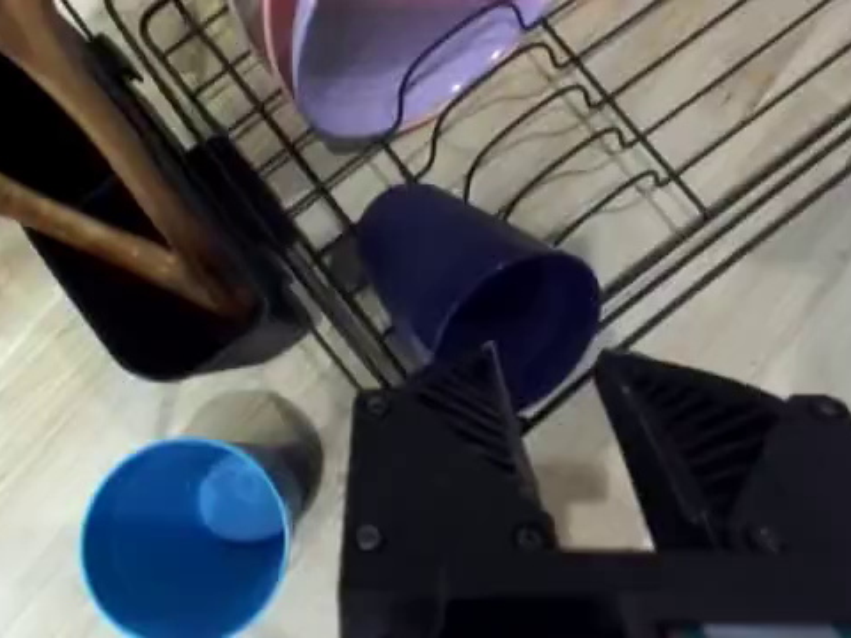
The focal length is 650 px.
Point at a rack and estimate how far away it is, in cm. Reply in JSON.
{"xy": [727, 116], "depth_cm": 35.7}
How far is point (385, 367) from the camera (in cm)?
34.2
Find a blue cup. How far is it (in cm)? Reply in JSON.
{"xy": [474, 272], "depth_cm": 22.6}
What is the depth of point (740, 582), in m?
0.104
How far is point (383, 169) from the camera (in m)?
0.354
